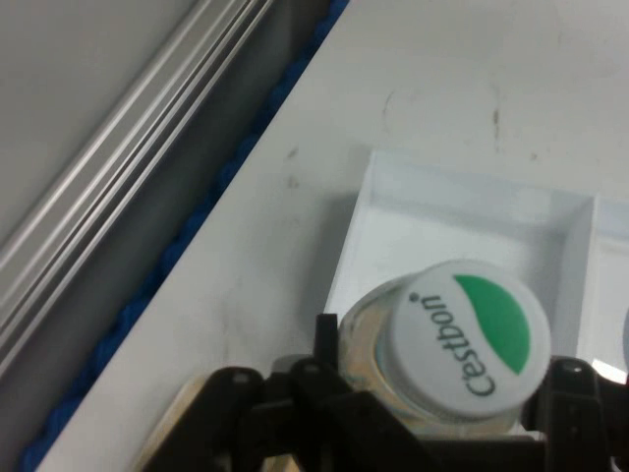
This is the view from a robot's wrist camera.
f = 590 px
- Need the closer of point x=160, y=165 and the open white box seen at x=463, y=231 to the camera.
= open white box seen at x=463, y=231
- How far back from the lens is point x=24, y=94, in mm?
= 599
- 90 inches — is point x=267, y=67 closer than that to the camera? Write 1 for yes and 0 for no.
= 1
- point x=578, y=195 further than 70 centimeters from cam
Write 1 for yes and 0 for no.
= 0
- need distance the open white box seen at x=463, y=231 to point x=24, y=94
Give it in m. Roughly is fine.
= 0.46
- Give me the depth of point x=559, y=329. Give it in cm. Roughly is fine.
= 53
